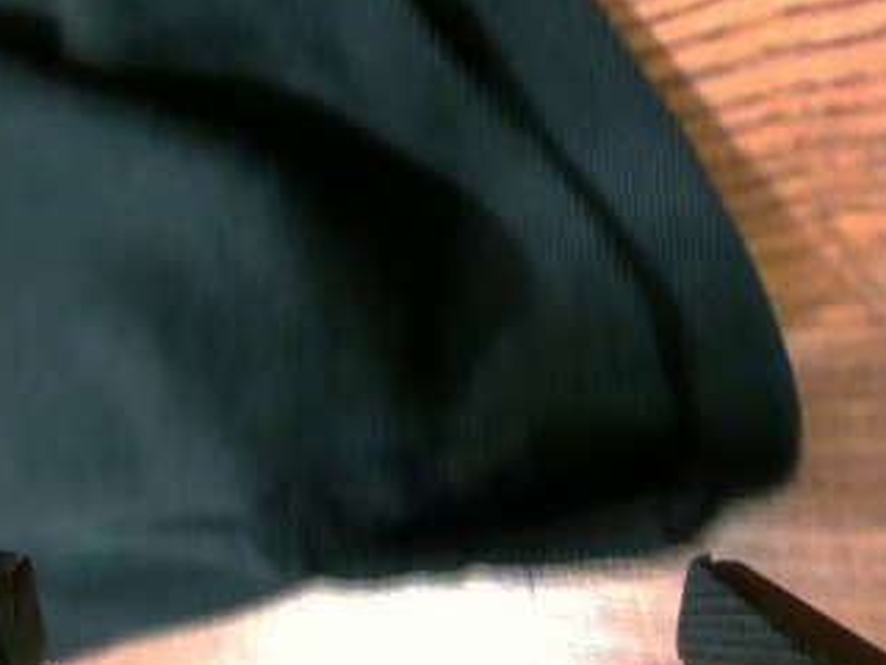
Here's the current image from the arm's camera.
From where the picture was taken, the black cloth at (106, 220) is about 0.14m away.
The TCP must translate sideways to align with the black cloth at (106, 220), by 0.04m left.
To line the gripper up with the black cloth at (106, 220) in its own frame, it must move 0.02m up.
